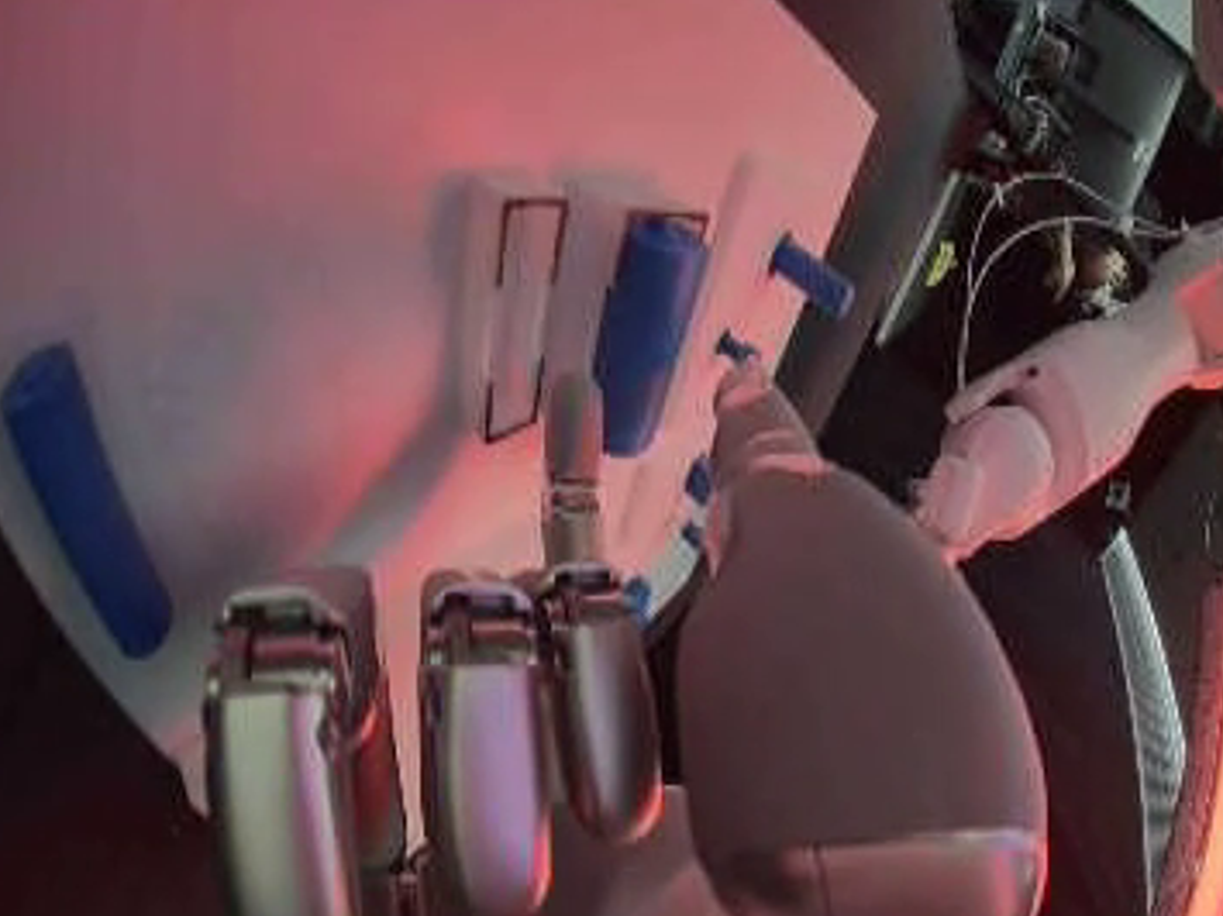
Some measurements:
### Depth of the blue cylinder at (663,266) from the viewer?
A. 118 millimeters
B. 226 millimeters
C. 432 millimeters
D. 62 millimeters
A.

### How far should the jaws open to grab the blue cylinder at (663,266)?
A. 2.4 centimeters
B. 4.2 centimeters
A.

